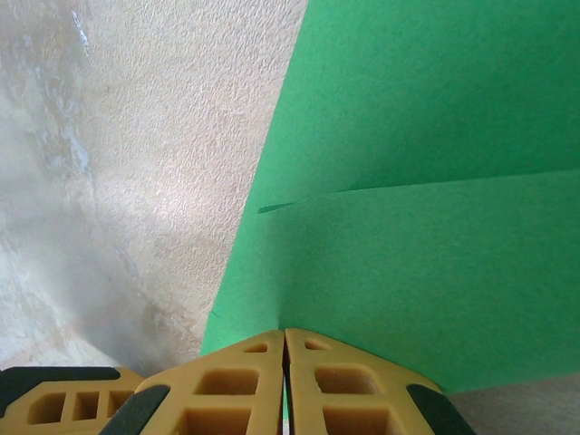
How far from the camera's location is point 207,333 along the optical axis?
11.5cm

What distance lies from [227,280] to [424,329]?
0.177ft

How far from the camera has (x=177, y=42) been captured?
8.3 cm

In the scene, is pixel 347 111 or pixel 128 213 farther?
pixel 128 213

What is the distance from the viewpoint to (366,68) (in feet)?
0.198

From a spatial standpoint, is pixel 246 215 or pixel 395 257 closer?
pixel 395 257

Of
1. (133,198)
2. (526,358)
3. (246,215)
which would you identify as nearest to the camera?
(526,358)

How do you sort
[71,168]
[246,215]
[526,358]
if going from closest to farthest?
[526,358] < [246,215] < [71,168]

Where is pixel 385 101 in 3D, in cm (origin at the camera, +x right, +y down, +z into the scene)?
(1.7, -1.9, 6.0)

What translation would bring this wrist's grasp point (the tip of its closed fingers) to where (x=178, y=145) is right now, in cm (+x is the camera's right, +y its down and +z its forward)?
(-3.0, -5.2, 0.1)

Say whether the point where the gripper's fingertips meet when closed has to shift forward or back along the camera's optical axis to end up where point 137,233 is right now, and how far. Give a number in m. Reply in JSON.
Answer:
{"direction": "forward", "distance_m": 0.029}

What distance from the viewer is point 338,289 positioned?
76mm

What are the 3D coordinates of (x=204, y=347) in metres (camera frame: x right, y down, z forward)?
(-0.028, 0.044, 0.119)

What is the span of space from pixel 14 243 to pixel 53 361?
0.096 metres

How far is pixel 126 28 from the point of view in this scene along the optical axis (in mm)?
92

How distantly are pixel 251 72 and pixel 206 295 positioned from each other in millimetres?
68

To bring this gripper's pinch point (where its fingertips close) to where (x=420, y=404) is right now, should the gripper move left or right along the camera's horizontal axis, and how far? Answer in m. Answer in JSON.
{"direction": "right", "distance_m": 0.021}

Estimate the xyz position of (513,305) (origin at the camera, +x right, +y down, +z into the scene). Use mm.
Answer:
(37, 15, 58)

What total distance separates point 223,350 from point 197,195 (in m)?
0.041

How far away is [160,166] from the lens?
0.336 feet

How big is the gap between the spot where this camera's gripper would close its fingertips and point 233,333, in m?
0.020

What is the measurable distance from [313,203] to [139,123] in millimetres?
60

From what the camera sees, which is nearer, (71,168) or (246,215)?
(246,215)

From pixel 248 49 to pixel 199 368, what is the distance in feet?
0.211

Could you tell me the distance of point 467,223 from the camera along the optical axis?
2.32 inches

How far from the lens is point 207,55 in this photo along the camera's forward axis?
0.258 ft

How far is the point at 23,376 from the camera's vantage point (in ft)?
0.416
